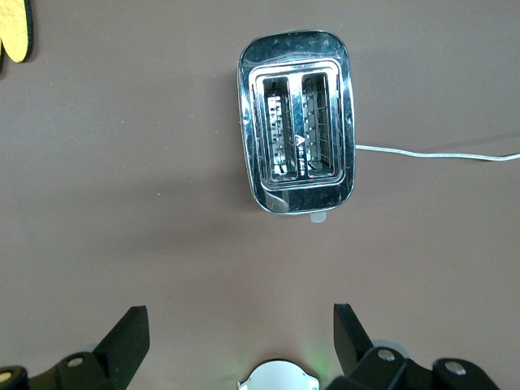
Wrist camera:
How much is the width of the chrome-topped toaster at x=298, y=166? about 15.4 cm
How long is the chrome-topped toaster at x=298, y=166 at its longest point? about 24.4 cm
